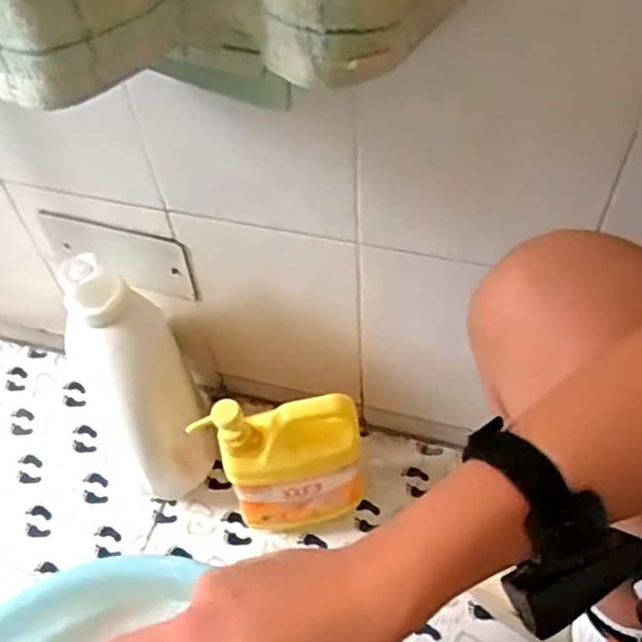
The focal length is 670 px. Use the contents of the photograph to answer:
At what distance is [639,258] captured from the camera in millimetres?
426

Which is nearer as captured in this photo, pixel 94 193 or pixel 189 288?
pixel 94 193

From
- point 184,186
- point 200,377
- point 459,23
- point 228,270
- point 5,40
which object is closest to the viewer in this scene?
point 5,40

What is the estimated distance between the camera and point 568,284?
41.0 cm

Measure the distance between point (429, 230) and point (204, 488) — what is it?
1.454 ft

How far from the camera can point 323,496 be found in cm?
77.9

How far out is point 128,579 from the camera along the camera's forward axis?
1.832 ft

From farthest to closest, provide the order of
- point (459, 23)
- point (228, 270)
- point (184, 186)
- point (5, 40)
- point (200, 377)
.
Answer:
point (200, 377), point (228, 270), point (184, 186), point (459, 23), point (5, 40)

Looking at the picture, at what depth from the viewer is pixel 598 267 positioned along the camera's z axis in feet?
1.36

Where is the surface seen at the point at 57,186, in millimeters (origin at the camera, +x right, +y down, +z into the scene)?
(-274, -140, 700)

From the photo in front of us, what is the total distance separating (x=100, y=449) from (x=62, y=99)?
0.60m

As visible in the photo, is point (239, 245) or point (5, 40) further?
point (239, 245)

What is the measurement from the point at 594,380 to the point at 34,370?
2.876ft

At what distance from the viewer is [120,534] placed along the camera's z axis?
845 millimetres

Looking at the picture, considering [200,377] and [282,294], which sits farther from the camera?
[200,377]

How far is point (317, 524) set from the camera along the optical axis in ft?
2.69

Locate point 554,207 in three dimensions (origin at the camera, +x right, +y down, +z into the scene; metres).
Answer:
(0.229, -0.111, 0.662)

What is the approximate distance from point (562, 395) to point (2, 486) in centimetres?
79.5

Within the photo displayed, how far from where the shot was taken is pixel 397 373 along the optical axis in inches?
33.01

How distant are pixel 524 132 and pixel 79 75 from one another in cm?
38.2

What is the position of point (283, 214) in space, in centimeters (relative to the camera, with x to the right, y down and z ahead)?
(-3.5, -10.1, 63.9)

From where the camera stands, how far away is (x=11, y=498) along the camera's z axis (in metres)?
0.89

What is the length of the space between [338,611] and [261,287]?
0.48 meters
